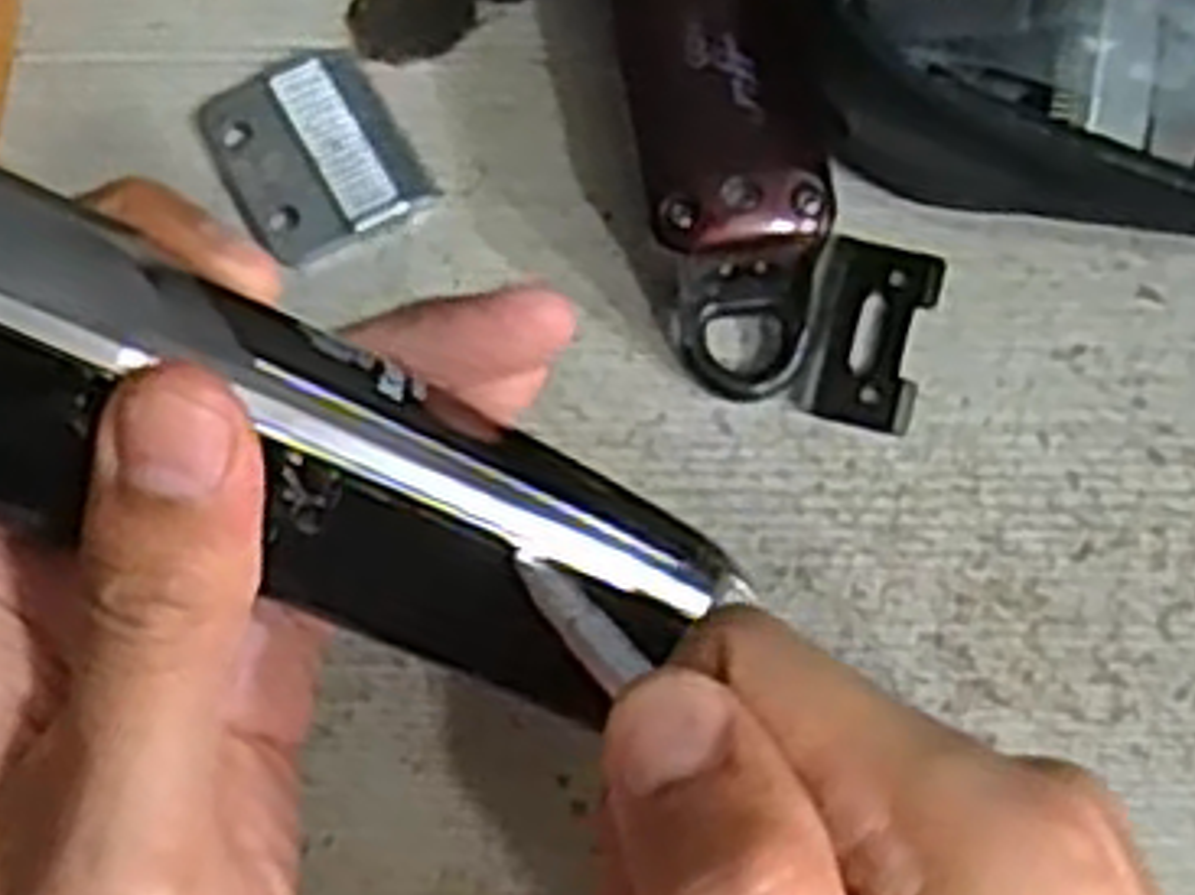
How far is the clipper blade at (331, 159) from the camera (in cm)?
38.1
